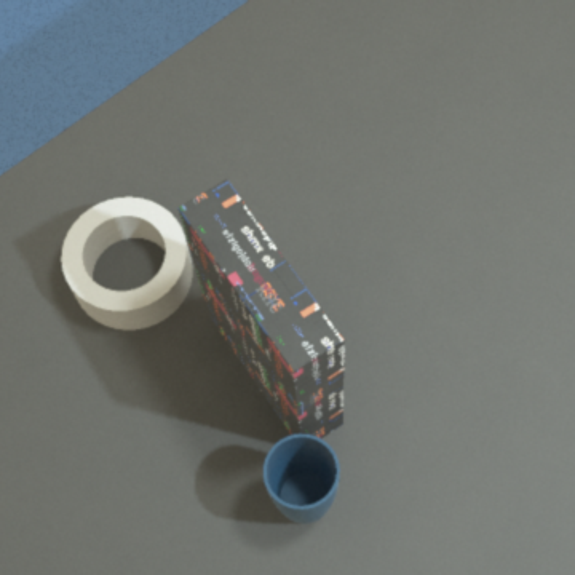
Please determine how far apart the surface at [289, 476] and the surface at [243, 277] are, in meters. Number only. 0.240
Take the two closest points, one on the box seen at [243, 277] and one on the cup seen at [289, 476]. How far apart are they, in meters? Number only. 0.010
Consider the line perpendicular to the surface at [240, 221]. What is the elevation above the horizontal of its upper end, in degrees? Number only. 90
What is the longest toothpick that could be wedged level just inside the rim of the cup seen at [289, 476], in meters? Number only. 0.057
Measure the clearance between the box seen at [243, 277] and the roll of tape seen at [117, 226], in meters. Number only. 0.027
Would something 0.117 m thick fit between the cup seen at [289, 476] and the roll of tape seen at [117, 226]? yes
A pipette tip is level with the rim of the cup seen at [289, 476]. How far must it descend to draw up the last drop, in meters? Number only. 0.091
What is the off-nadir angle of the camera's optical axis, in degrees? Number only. 23
